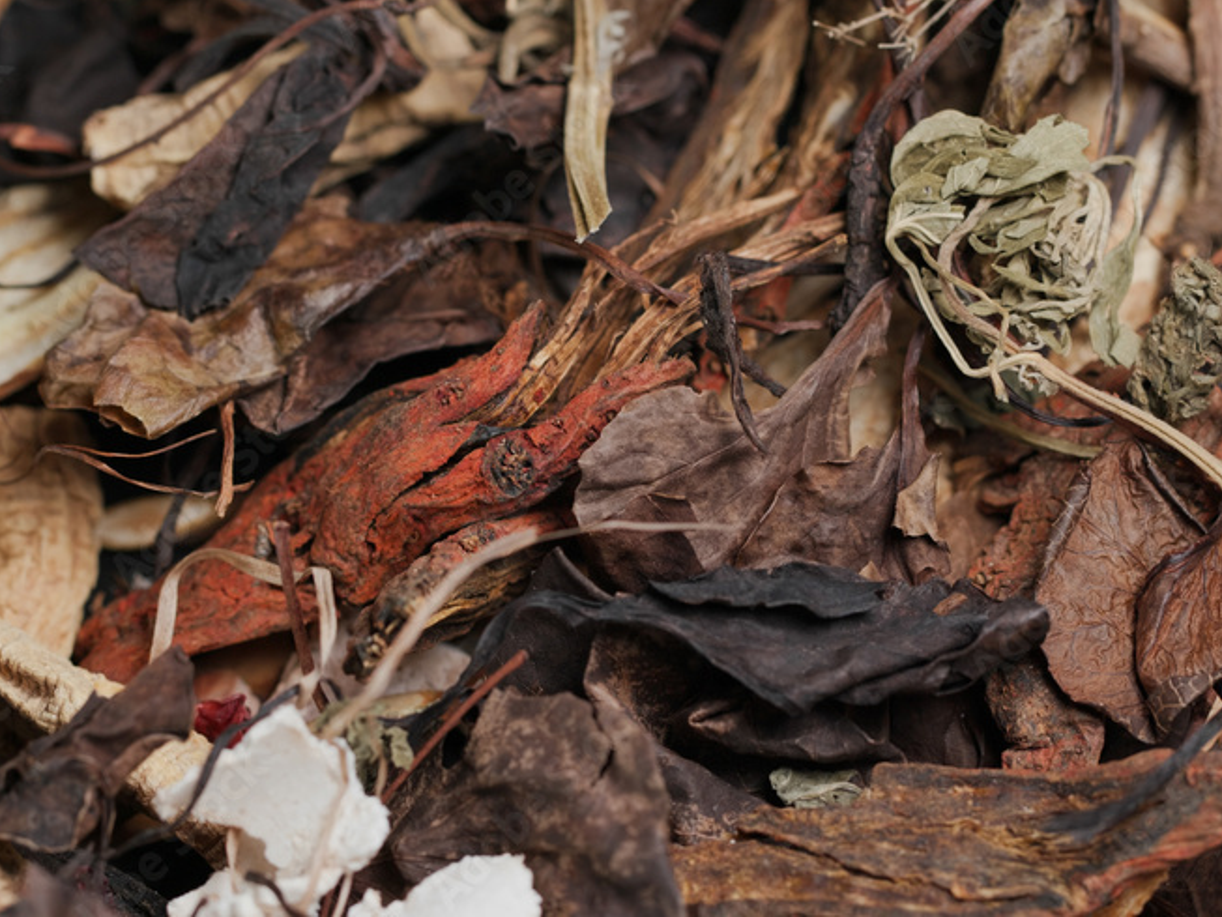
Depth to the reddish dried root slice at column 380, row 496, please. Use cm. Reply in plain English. Along the camera's viewing axis, the reddish dried root slice at column 380, row 496 is 10.0 centimetres out.
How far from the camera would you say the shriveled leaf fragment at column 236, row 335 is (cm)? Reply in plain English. In this image, the depth of the shriveled leaf fragment at column 236, row 335 is roughly 11.0 centimetres.
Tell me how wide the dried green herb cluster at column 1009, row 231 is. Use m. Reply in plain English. In reality, the dried green herb cluster at column 1009, row 231 is 0.017 metres wide.
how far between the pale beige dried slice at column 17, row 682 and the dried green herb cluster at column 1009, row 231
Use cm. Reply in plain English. The distance from the pale beige dried slice at column 17, row 682 to the dried green herb cluster at column 1009, row 231 is 7.5 centimetres.
